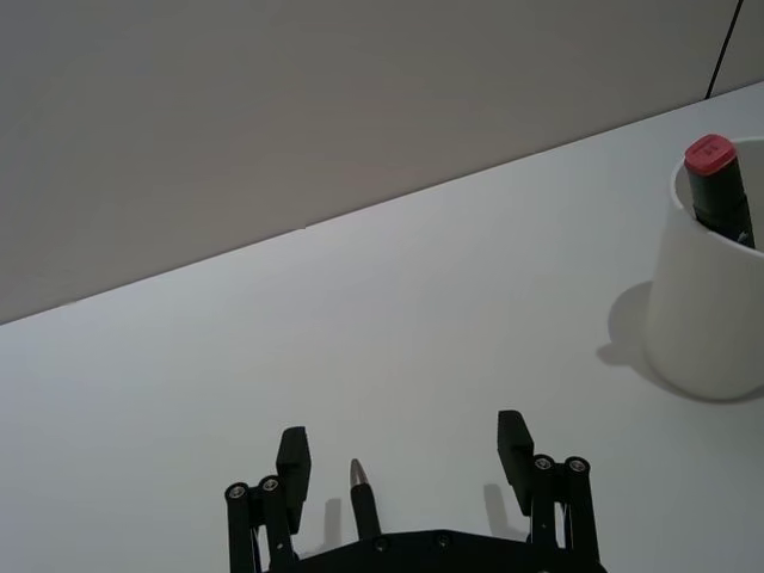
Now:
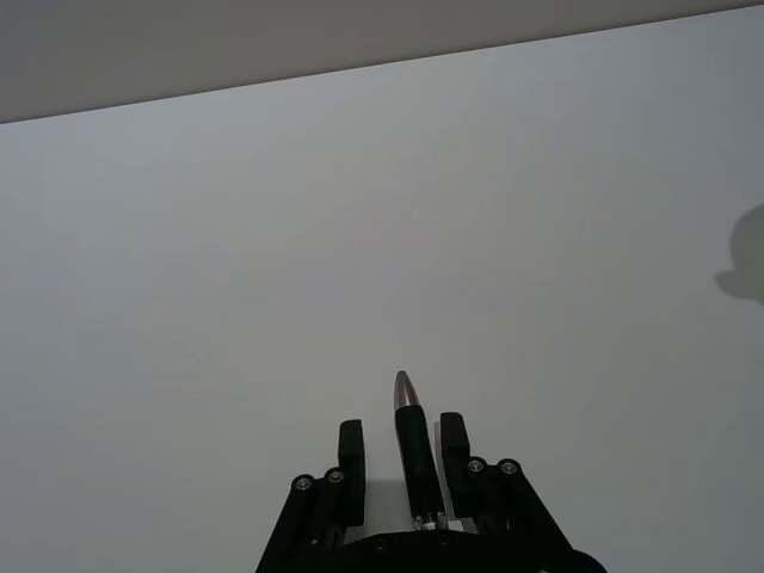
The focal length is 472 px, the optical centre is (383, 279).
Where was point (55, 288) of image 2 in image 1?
[104, 428]
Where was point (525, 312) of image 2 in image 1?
[450, 400]
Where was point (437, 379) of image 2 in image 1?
[384, 461]
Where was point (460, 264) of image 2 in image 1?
[400, 369]
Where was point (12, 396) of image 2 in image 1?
[76, 514]
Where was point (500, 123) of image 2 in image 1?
[428, 252]
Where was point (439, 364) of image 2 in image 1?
[385, 450]
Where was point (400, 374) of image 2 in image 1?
[354, 461]
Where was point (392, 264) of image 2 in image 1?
[348, 376]
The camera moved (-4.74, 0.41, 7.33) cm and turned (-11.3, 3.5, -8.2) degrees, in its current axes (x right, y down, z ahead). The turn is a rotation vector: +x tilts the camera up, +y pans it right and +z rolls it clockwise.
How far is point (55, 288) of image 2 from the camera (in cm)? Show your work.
In image 1: (104, 428)
Lens distortion: small
Without the rotation = (104, 428) rotated by (11.3, -3.5, 8.2) degrees = (62, 292)
Disparity in x = 62 − 55 = 7 px, too small to triangulate
Depth ≈ 20.3 cm
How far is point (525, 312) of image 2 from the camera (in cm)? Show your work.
In image 1: (450, 400)
Lens distortion: small
Without the rotation = (450, 400) rotated by (11.3, -3.5, 8.2) degrees = (408, 310)
Disparity in x = 408 − 525 = -117 px
Pixels from centre = 408 − 383 = 25 px
Depth = (focal length × move right − pixels from centre × move ahead) / disparity = (472 × (-4.74) − 25 × 7.33) / (-117) = (-2237.28 − 183.25) / (-117) = -2420.53 / (-117) = 20.7 cm
